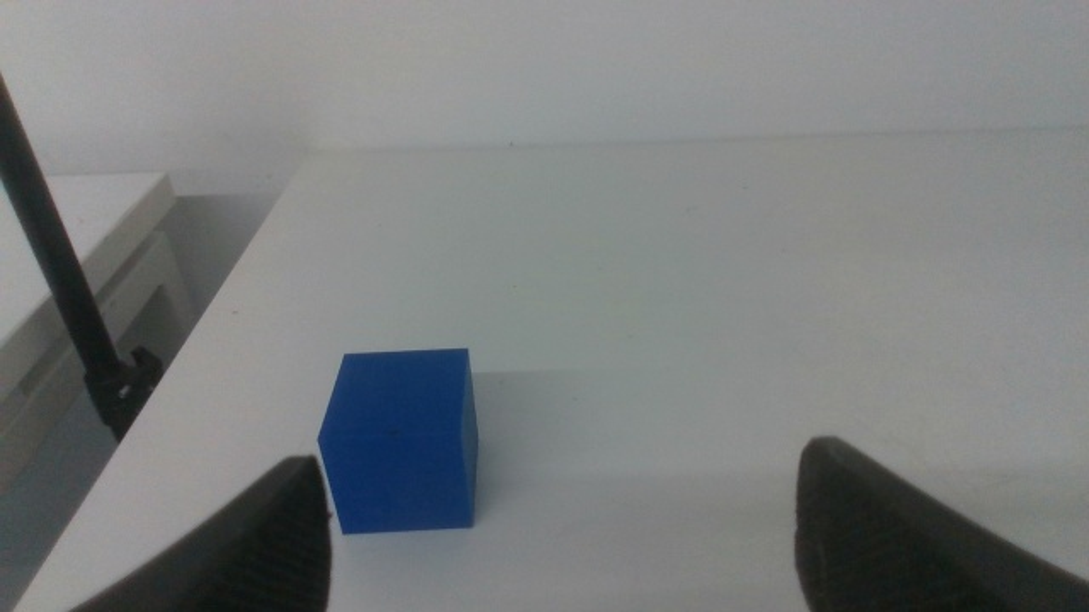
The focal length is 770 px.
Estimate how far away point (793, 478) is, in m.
0.311
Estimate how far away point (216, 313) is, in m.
0.433
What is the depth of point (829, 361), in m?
0.374
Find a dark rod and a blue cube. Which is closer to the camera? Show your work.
Dark rod: pixel (60, 272), depth ≈ 40.7 cm
Blue cube: pixel (402, 439), depth ≈ 26.8 cm
Depths: 26.8 < 40.7
Answer: blue cube
